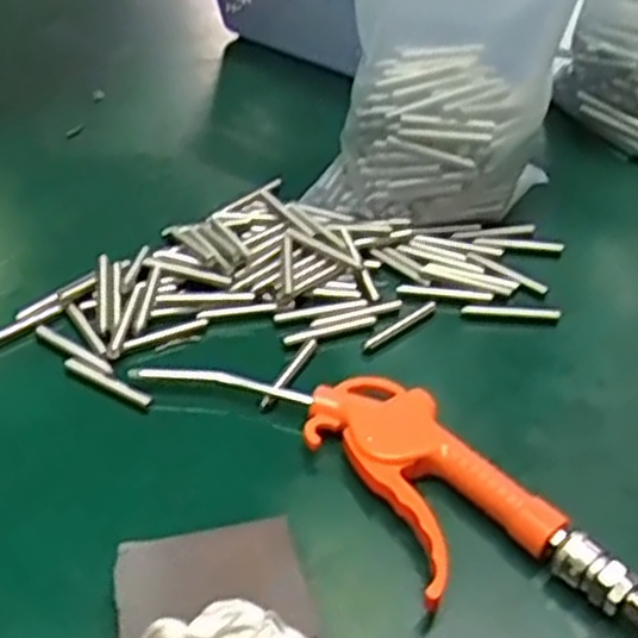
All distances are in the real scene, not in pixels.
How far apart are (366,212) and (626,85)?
0.766ft

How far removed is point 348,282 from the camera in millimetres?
588

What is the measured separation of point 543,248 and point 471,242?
0.153 ft

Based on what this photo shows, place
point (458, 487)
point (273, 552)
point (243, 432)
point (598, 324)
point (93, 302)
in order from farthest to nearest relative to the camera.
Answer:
point (598, 324), point (93, 302), point (243, 432), point (458, 487), point (273, 552)

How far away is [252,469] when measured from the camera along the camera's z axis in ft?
1.644

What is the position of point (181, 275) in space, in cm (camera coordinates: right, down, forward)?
(-8.6, -2.7, 58.4)

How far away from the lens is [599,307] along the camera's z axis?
0.731 meters

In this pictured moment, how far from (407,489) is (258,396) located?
4.15 inches

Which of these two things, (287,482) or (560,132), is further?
(560,132)

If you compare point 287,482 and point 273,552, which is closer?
point 273,552

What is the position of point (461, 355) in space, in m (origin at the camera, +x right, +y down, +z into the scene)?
(0.084, 0.022, 0.561)

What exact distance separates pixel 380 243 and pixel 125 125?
265mm

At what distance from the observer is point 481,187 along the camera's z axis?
61.3 cm

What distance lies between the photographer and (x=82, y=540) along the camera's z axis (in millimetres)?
517

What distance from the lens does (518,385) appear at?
1.768 ft

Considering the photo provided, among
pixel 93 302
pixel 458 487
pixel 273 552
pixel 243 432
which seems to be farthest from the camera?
pixel 93 302

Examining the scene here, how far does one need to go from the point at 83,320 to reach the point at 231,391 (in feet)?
0.343

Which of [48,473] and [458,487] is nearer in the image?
[458,487]

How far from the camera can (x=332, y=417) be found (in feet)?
1.607

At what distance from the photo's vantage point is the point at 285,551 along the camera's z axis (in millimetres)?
410

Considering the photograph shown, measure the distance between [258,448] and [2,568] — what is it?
157mm

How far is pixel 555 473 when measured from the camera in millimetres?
492

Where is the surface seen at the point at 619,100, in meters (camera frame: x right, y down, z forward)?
(0.229, -0.166, 0.725)
